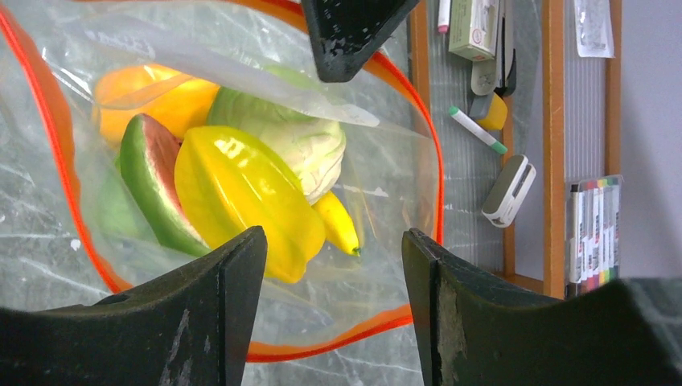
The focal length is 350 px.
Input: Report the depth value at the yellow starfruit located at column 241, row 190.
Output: around 0.170 m
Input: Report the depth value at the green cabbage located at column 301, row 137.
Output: around 0.206 m
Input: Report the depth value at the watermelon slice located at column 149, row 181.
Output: around 0.185 m
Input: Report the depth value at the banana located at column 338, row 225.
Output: around 0.263 m
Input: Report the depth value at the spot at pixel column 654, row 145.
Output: around 0.442 m
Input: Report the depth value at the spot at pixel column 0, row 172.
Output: around 0.245 m
